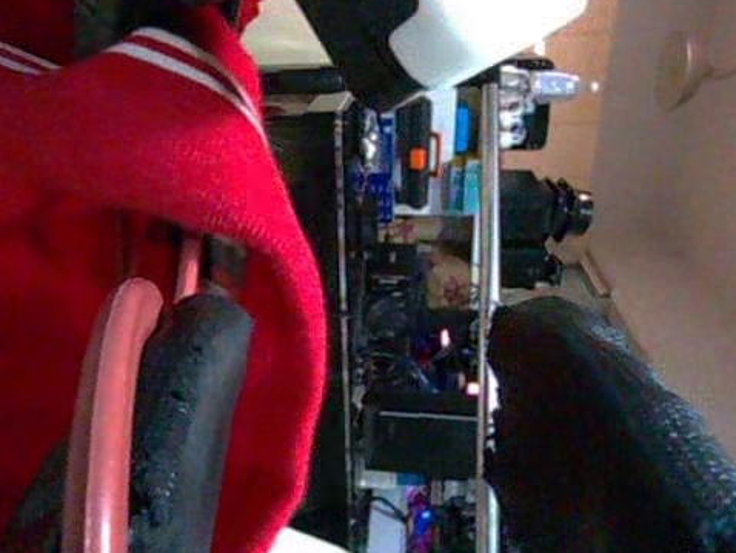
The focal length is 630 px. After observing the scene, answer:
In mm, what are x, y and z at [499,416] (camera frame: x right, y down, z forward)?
(21, 22, 100)

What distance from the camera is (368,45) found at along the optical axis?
0.294 ft

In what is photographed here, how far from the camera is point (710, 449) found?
0.066 metres

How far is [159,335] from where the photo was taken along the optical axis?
0.251 ft

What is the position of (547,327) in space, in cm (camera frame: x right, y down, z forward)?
(2.5, 0.7, 8.9)

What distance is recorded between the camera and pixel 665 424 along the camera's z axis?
0.221 ft

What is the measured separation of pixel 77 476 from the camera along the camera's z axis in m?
0.054

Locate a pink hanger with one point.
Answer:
[113,464]

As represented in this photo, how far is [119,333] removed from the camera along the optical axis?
6.2 centimetres

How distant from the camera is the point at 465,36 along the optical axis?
0.083m

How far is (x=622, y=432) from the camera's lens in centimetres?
6.8
